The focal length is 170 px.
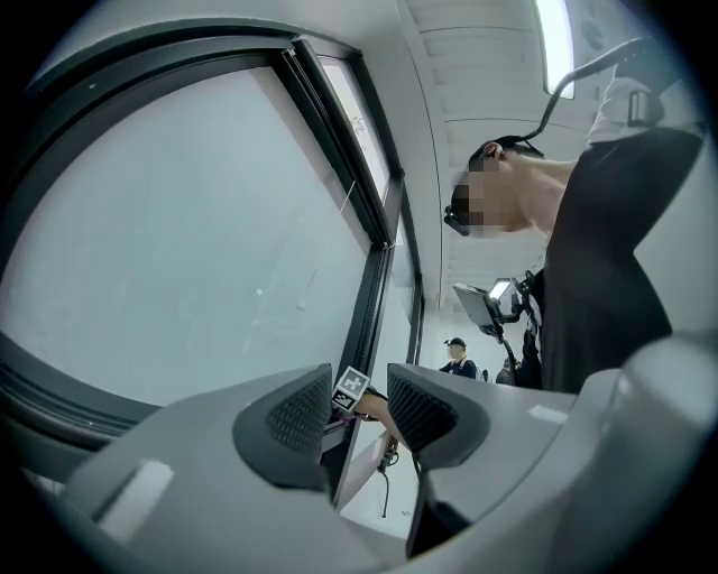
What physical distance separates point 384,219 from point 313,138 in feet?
1.387

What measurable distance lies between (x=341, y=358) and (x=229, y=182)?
2.046ft

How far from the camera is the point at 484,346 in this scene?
3219mm

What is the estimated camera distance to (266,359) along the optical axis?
0.330 m

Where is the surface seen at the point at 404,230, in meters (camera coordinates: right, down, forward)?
(0.543, -0.695, 1.987)

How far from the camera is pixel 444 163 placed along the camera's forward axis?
1236 millimetres

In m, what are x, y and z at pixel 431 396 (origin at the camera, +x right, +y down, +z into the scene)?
(0.035, 0.054, 0.071)

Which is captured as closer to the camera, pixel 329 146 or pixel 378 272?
pixel 329 146

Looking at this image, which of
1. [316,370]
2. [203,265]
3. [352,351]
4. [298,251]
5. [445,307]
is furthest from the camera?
[445,307]

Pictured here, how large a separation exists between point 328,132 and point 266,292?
474 mm

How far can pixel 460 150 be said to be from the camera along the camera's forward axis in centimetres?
112.3

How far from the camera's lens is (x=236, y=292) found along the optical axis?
274 mm

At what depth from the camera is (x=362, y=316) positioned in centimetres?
67.9

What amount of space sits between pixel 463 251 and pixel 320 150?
240.8cm

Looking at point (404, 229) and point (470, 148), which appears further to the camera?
point (404, 229)

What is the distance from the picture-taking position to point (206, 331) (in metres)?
0.222

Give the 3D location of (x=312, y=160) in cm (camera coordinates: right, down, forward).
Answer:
(-14.2, -37.5, 42.6)

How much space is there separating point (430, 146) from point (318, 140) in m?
1.246

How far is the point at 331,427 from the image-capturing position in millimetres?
421

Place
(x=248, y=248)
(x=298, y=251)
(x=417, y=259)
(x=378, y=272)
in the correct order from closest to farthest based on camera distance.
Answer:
(x=248, y=248) → (x=298, y=251) → (x=378, y=272) → (x=417, y=259)

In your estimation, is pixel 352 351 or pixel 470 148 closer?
pixel 352 351

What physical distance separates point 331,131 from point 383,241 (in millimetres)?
530

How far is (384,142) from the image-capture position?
1153 mm
